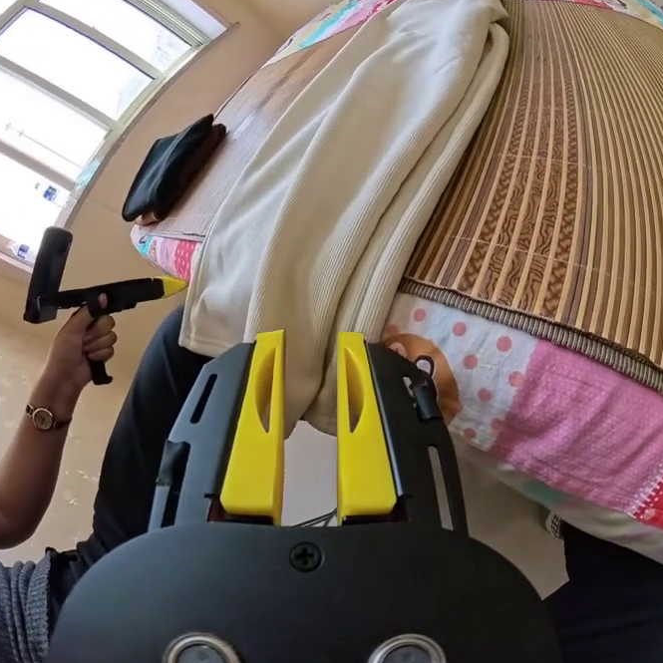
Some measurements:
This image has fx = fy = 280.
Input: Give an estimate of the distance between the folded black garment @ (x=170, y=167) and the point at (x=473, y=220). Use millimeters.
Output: 741 millimeters.
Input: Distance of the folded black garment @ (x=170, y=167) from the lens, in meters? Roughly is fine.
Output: 0.58 meters.
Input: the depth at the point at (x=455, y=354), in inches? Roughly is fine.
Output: 6 inches.
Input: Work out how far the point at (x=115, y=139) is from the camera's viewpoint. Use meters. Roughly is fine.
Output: 0.97 meters.
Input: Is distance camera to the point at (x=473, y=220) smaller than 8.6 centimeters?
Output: No.
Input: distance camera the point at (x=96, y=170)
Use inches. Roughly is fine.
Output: 37 inches.
